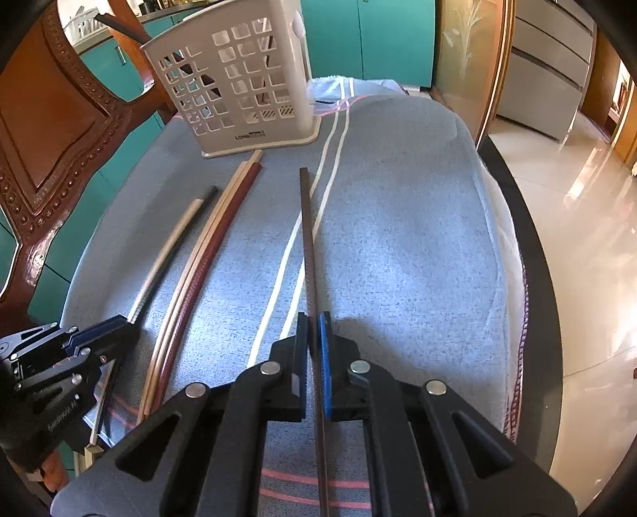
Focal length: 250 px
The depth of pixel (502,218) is 144 mm.
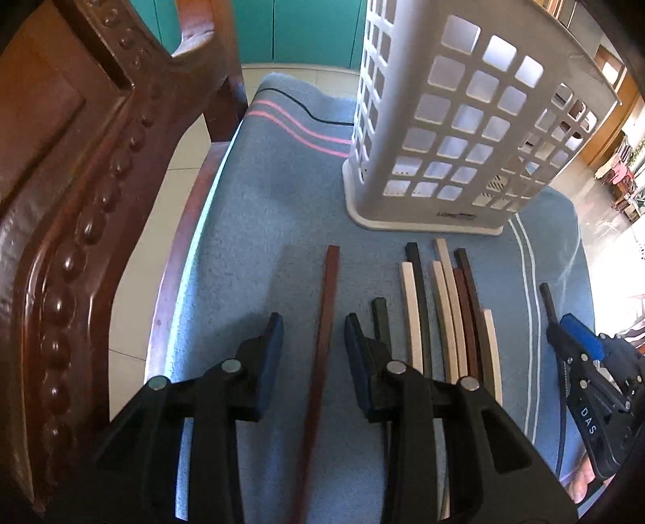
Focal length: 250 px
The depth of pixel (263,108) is 148 mm.
